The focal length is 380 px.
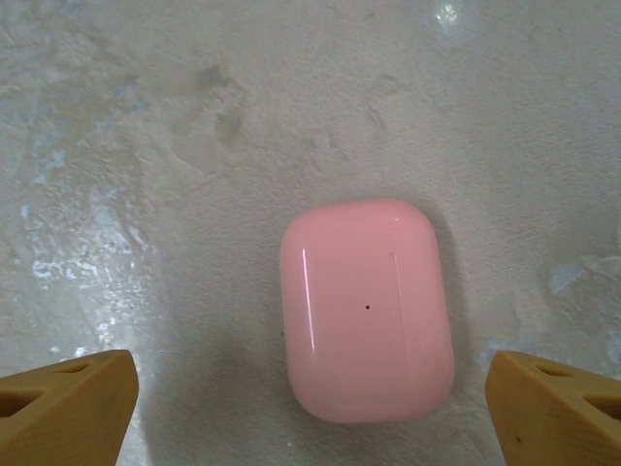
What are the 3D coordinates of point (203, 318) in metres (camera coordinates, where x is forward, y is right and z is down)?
(0.120, -0.033, 0.028)

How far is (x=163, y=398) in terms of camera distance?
11.6 cm

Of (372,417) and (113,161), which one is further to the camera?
(113,161)

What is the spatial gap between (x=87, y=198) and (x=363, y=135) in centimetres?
9.5

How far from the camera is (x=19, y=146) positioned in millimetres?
132

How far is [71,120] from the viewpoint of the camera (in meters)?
0.133

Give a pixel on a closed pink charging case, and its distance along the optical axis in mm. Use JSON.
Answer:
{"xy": [368, 311], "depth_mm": 98}

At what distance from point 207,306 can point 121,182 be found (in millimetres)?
52

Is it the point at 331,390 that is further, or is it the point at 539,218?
the point at 539,218

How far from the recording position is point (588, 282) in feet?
0.385

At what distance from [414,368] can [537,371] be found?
0.089ft

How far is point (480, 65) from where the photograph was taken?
13.2 centimetres

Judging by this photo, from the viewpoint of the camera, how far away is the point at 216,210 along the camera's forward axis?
0.126 metres

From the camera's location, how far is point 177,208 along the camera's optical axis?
0.126 m

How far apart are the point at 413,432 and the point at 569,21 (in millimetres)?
147

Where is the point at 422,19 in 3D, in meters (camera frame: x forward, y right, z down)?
(0.135, 0.041, -0.075)

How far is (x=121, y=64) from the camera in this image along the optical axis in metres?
0.136
